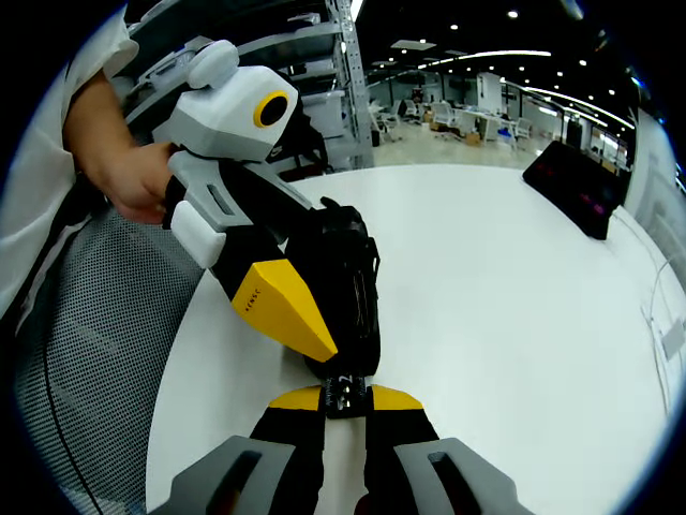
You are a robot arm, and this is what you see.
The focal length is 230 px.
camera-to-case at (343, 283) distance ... 10.7 cm
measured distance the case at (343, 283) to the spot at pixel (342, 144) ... 97.2 cm
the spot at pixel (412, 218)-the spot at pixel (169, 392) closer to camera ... the spot at pixel (169, 392)
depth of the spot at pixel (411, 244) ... 21.9 cm
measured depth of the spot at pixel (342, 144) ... 88.9 cm
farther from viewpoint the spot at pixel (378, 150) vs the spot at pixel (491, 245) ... the spot at pixel (378, 150)
